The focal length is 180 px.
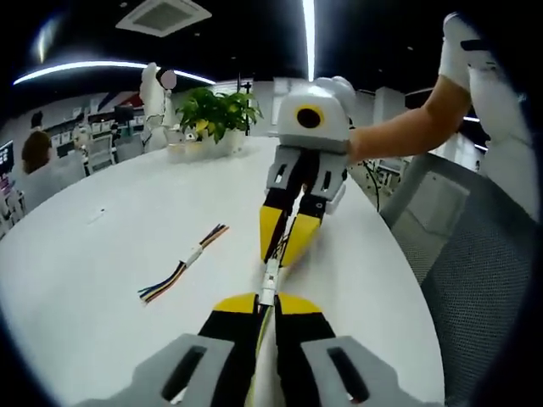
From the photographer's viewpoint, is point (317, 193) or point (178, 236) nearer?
point (317, 193)

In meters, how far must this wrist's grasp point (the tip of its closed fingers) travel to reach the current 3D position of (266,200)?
0.072

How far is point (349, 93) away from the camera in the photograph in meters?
0.144

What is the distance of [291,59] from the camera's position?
323.9cm

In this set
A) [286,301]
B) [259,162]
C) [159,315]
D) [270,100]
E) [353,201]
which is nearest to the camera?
[286,301]

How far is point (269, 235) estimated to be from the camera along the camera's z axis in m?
0.152

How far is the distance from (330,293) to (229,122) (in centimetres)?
71.4

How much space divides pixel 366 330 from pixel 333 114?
203 mm

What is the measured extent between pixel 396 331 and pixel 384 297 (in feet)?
0.151

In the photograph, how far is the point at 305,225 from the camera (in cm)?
14.5

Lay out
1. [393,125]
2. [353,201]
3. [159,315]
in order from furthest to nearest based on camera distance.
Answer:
1. [353,201]
2. [393,125]
3. [159,315]

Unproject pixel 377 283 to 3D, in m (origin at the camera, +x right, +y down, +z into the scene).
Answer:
(0.126, 0.086, 0.170)

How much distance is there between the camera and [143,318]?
0.113 m

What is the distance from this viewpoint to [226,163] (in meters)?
0.628

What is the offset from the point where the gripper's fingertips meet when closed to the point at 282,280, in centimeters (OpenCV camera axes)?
(1.7, 2.3, 5.5)

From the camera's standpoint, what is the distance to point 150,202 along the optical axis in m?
0.320

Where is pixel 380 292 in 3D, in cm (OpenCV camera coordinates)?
(12.5, 9.2, 15.8)

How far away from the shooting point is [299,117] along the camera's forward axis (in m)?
0.155

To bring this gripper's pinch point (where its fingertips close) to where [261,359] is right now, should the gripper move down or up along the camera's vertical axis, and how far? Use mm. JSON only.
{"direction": "down", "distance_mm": 63}

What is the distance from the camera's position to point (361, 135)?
243mm

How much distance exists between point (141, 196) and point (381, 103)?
541.5cm

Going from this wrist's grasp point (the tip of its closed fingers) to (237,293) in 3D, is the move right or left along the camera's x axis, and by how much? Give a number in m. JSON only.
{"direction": "left", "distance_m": 0.029}

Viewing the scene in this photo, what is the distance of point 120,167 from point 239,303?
36.94 inches

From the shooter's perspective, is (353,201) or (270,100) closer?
(353,201)

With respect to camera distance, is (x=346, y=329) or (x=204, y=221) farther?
(x=204, y=221)

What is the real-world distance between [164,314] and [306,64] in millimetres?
5185

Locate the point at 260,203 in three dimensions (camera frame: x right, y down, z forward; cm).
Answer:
(-1.6, -1.3, 34.0)
